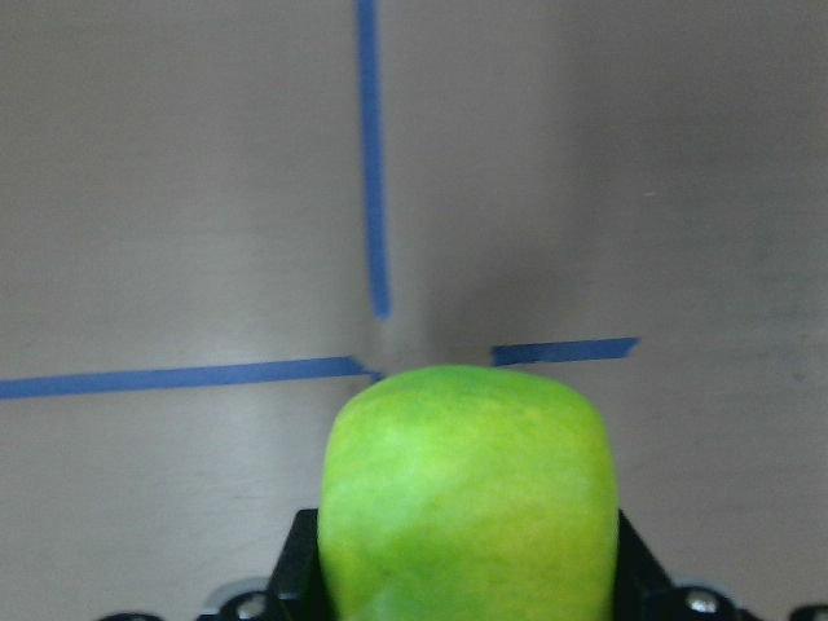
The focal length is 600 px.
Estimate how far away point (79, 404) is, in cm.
30.1
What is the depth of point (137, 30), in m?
0.28
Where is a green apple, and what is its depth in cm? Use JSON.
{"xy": [470, 498], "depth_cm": 13.1}
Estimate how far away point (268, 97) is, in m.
0.28
